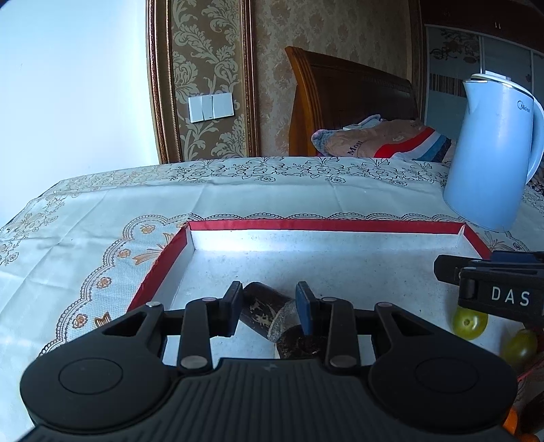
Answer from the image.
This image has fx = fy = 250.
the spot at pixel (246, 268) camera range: 0.239m
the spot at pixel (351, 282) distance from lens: 0.217m
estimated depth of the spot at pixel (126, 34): 0.519m
